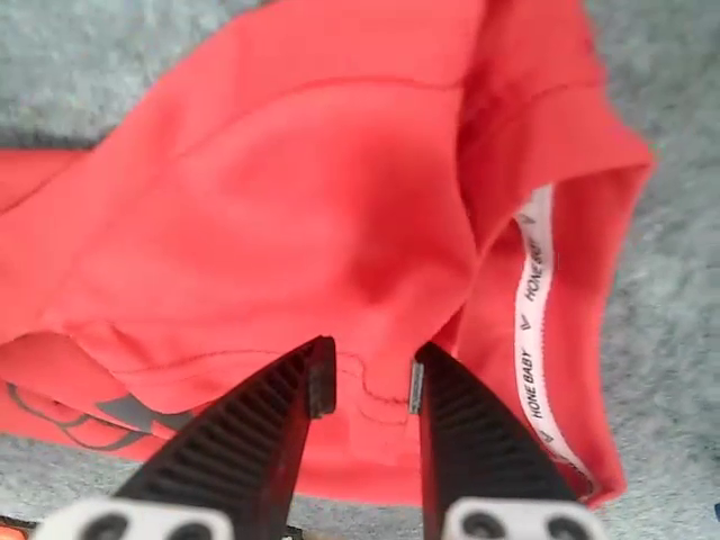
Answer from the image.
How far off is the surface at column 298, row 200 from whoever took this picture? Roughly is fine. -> 13 cm
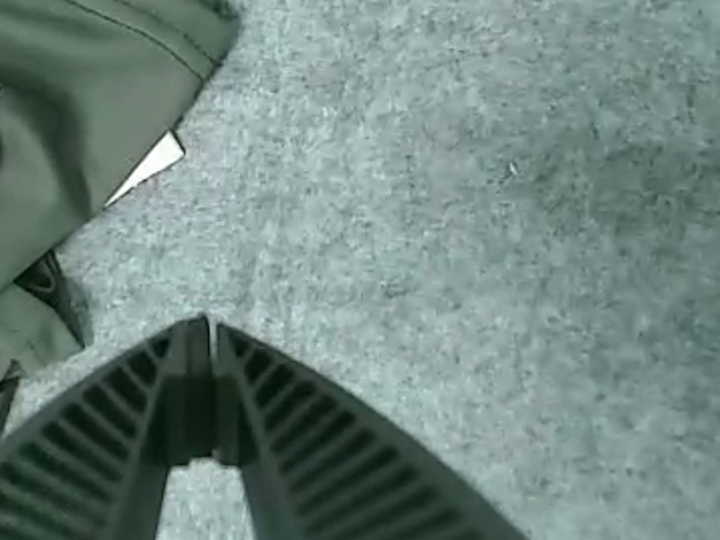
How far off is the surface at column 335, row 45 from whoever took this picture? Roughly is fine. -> 27 cm
